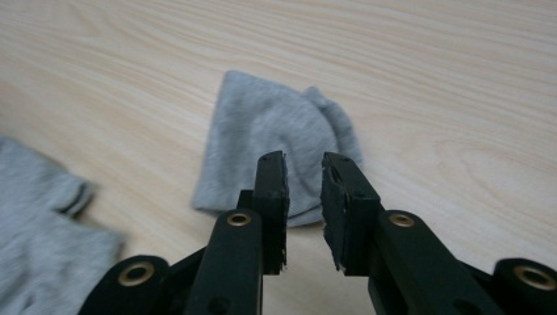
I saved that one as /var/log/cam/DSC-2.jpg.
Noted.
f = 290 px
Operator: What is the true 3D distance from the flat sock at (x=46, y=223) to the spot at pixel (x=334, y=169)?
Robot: 16.8 cm.
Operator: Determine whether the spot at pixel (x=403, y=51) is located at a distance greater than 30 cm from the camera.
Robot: Nope.
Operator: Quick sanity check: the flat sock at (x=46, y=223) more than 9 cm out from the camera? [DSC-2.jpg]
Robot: Yep.
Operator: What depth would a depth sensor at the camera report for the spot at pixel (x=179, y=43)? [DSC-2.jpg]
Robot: 22.6 cm.
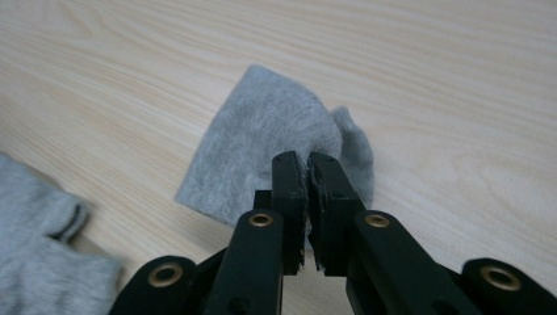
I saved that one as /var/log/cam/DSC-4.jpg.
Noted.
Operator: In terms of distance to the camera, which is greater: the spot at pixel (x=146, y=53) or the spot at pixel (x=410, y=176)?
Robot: The spot at pixel (x=146, y=53).
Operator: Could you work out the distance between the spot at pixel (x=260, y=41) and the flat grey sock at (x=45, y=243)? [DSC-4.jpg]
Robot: 18.1 cm.
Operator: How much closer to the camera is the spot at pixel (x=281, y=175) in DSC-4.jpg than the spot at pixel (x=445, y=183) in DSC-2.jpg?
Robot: 6.3 cm.
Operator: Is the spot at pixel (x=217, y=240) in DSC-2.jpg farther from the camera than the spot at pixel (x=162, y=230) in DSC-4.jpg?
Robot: Nope.
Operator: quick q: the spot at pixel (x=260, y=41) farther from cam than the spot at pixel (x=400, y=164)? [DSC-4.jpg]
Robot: Yep.
